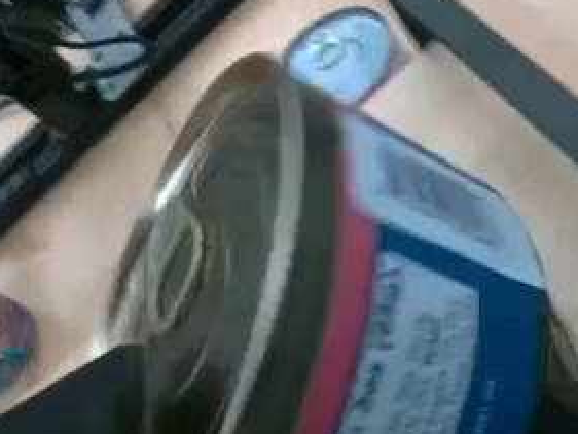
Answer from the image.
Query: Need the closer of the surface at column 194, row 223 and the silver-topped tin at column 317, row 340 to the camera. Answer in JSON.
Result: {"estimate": "silver-topped tin at column 317, row 340"}
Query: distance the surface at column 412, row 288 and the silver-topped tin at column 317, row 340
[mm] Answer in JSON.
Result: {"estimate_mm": 15}
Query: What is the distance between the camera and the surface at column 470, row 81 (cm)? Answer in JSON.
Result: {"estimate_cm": 21.6}
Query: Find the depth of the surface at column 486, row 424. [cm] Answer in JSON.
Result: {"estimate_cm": 8.8}
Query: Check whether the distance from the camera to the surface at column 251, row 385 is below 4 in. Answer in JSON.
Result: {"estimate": true}
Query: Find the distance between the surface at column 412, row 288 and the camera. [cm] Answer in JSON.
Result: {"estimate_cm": 8.4}
